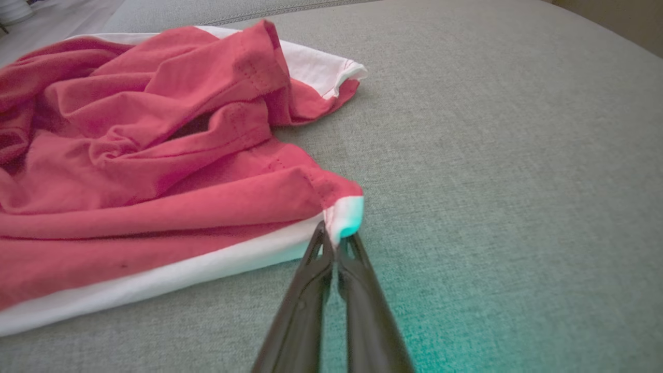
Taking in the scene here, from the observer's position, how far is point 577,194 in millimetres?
123

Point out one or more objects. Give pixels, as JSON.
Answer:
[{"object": "shorts", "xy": [130, 156]}]

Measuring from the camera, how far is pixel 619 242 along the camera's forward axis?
0.376 feet

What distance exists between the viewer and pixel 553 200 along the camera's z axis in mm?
121
